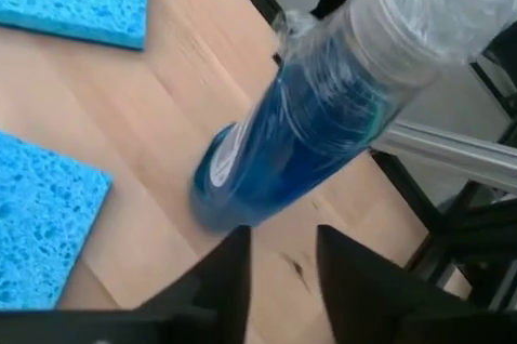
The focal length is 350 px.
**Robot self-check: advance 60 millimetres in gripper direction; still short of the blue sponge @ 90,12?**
Yes.

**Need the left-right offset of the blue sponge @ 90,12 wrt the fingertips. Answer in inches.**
It's 4.1 inches left.

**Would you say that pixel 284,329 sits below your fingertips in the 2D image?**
Yes.

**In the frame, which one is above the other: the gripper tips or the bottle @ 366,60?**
The bottle @ 366,60 appears above the gripper tips in the frame.

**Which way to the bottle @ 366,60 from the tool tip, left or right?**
right

